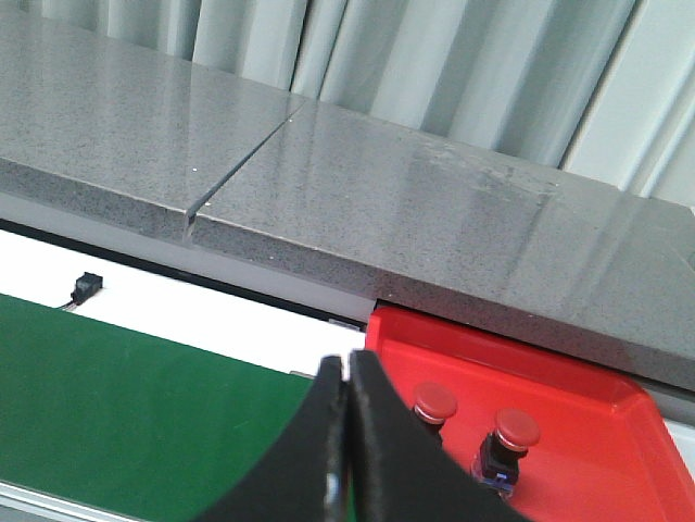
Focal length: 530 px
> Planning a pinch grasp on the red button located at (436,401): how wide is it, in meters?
0.037 meters
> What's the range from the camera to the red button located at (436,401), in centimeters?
44.9 centimeters
